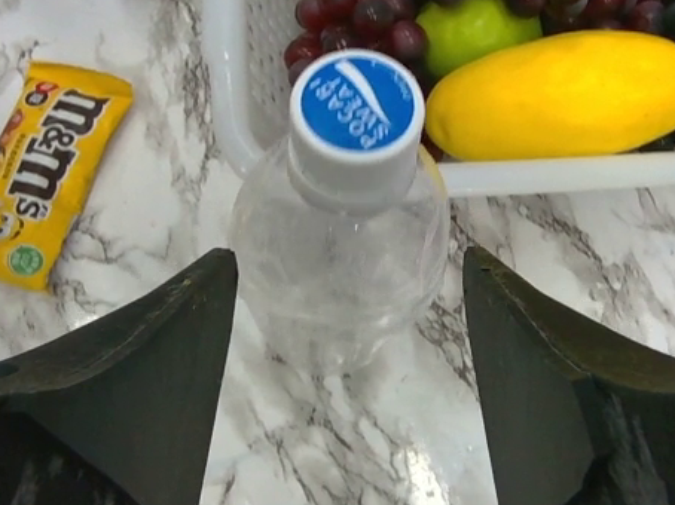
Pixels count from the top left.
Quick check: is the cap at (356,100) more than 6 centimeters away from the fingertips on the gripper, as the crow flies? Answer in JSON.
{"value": false}
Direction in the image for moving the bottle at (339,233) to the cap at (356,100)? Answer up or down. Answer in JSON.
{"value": "up"}
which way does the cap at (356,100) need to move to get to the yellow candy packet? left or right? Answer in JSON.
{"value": "left"}
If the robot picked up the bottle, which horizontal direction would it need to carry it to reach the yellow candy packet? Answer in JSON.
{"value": "left"}
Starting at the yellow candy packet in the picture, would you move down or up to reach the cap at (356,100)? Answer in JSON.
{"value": "up"}
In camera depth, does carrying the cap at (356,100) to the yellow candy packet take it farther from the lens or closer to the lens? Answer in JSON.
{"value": "farther"}
